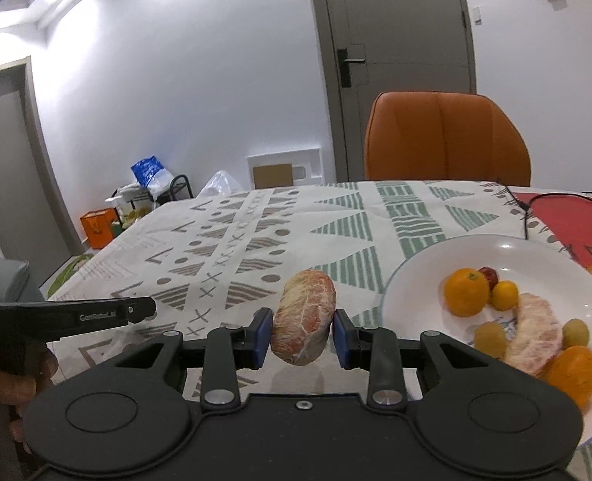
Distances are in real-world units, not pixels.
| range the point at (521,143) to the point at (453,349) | 77.3 cm |
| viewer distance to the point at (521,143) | 54.5 cm |
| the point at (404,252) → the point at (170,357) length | 26.3 cm |
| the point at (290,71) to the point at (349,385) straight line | 163.1 cm |
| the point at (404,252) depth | 28.7 cm |
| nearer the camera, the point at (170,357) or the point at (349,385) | the point at (170,357) |
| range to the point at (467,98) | 61.7 cm |
